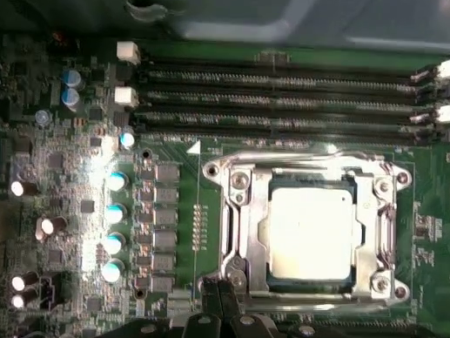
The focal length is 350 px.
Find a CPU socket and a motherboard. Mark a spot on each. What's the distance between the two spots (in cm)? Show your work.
CPU socket: pixel (309, 217), depth ~ 16.2 cm
Motherboard: pixel (309, 177), depth ~ 16.8 cm
Difference across the image ~ 1.9 cm
Depth difference = 16.8 - 16.2 = 0.6 cm
Distance = sqrt(difference across the image**2 + depth difference**2) = sqrt(1.9**2 + 0.6**2) = 2.0 cm
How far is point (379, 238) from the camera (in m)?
0.164
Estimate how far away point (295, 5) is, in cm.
14.3
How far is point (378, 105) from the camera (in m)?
0.171
